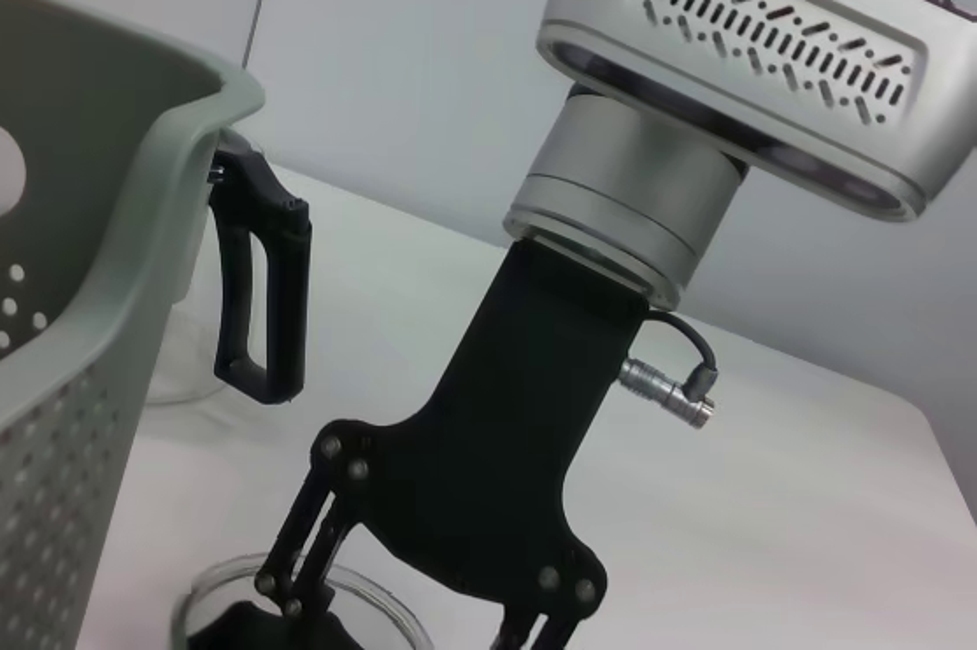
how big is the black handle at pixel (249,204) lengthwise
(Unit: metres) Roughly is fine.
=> 0.11 metres
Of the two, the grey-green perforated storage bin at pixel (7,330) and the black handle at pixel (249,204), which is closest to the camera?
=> the grey-green perforated storage bin
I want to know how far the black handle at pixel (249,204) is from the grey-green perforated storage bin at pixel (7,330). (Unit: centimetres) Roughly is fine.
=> 16 centimetres
